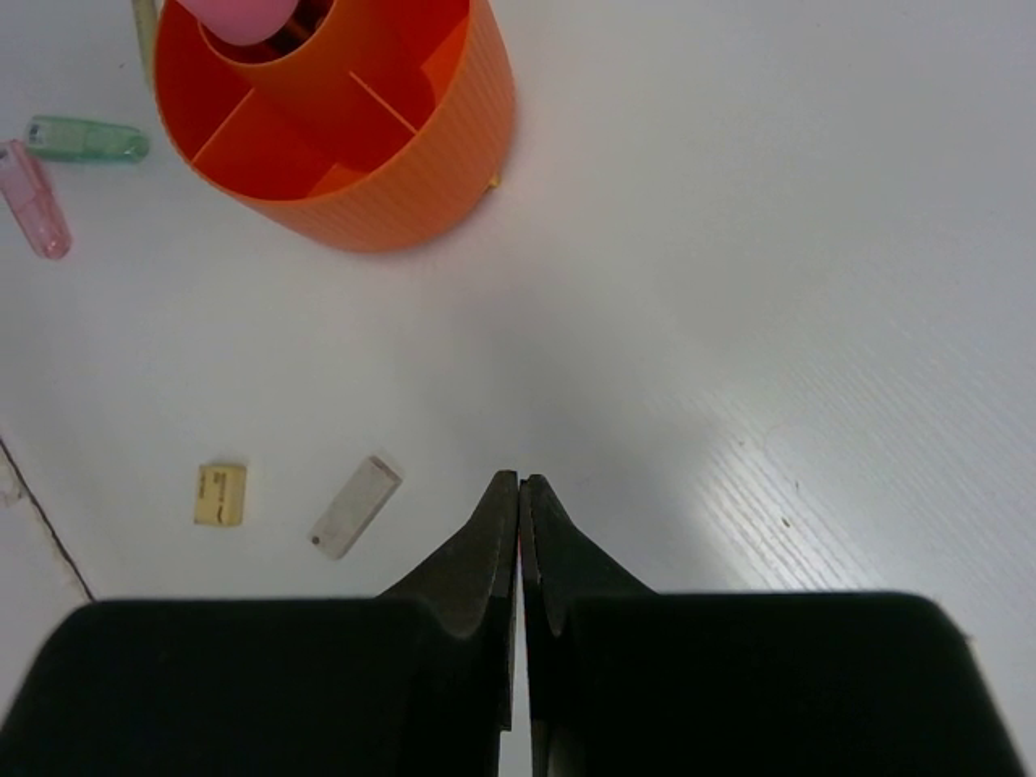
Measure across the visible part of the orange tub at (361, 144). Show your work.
Physical size: about 15.2 cm
Edges: (165, 125), (512, 125)
Size in pixels = 512 - 165 = 347 px
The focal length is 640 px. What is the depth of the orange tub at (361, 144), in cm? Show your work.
Depth = focal length * physical size / size in pixels = 640 * 15.2 / 347 = 28.0 cm
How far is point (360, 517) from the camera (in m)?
0.33
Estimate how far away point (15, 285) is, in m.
0.40
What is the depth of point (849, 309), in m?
0.29
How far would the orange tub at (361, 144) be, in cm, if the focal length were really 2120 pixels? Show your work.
Depth = focal length * physical size / size in pixels = 2120 * 15.2 / 347 = 92.9 cm
